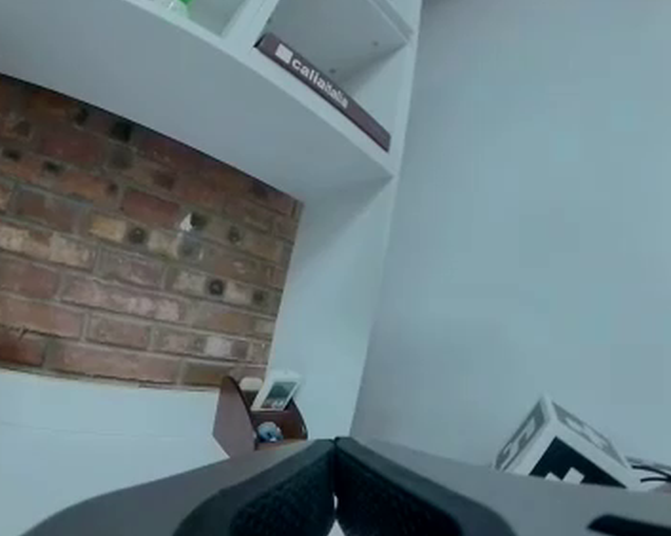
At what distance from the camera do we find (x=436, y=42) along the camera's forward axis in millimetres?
965

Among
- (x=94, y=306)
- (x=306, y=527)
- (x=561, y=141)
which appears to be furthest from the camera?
(x=561, y=141)

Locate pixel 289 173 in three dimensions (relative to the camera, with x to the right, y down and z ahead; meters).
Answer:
(-0.083, -0.173, 0.515)

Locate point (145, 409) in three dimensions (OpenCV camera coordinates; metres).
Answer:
(-0.315, 0.227, 0.383)

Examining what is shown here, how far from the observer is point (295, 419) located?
1.449ft

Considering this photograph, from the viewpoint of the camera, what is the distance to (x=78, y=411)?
0.311m

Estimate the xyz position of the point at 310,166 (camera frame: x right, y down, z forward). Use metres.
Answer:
(-0.041, -0.173, 0.476)

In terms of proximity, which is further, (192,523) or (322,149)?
(322,149)

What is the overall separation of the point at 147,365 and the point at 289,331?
28.1 centimetres

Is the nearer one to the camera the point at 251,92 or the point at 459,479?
the point at 459,479

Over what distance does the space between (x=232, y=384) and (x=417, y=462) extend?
0.438 meters

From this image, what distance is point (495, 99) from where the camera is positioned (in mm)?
724

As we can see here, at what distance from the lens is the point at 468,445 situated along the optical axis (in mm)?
517

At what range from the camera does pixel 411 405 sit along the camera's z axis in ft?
2.105

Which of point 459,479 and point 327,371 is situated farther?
point 327,371

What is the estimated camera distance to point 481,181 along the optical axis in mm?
693

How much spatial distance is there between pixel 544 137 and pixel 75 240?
1009 millimetres

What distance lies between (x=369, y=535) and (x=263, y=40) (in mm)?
426

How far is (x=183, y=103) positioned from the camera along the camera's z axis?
35.2 cm

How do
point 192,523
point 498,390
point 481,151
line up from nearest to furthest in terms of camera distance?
1. point 192,523
2. point 498,390
3. point 481,151

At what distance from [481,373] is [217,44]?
709mm

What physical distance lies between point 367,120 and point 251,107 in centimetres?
16.7

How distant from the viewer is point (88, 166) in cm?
39.5
